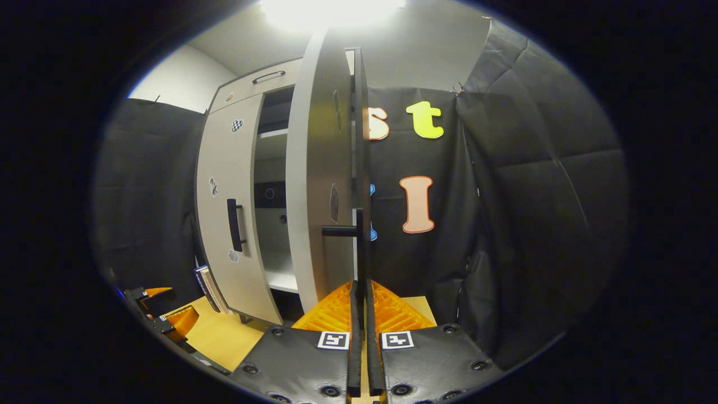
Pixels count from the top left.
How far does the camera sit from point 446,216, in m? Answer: It's about 0.875 m away.
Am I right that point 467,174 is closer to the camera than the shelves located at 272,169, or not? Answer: Nope.
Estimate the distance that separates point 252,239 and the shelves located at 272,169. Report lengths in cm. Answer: Around 40.9 cm, point to point.
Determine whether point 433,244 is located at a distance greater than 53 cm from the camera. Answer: Yep.
